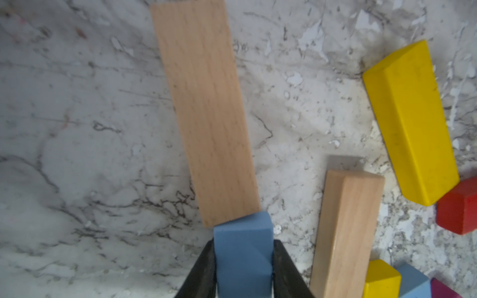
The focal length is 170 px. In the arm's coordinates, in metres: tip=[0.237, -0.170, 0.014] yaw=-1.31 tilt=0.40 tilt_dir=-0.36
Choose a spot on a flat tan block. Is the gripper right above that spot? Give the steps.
Flat tan block: pixel (207, 110)
Spot straight below the gripper: (240, 246)
Gap right in the image: about -0.017 m
Gap up in the image: about 0.070 m
Image right, in the arm's axes = (cos(yaw), sin(yaw)) = (cos(-1.31), sin(-1.31)) = (0.258, -0.966)
Image up, in the arm's axes = (-sin(yaw), cos(yaw)) = (0.966, 0.258)
Move = gap right * image right + gap up * image up = -0.017 * (0.258, -0.966) + 0.070 * (0.966, 0.258) = (0.063, 0.034) m
New position = tip + move = (0.237, -0.170) + (0.063, 0.034) = (0.300, -0.136) m
Length of the move = sqrt(0.063^2 + 0.034^2) = 0.072 m
Lined up (within 0.02 m)? 0.072 >= 0.02, so no
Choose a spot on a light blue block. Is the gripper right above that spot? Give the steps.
Light blue block: pixel (244, 268)
Spot straight below the gripper: (240, 246)
Gap right in the image: about -0.002 m
Gap up in the image: about 0.000 m
Image right, in the arm's axes = (cos(yaw), sin(yaw)) = (cos(-1.31), sin(-1.31)) = (0.258, -0.966)
Image up, in the arm's axes = (-sin(yaw), cos(yaw)) = (0.966, 0.258)
Move = gap right * image right + gap up * image up = -0.002 * (0.258, -0.966) + 0.000 * (0.966, 0.258) = (-0.001, 0.002) m
New position = tip + move = (0.237, -0.170) + (-0.001, 0.002) = (0.236, -0.168) m
Length of the move = sqrt((-0.001)^2 + 0.002^2) = 0.002 m
Lined up (within 0.02 m)? 0.002 < 0.02, so yes
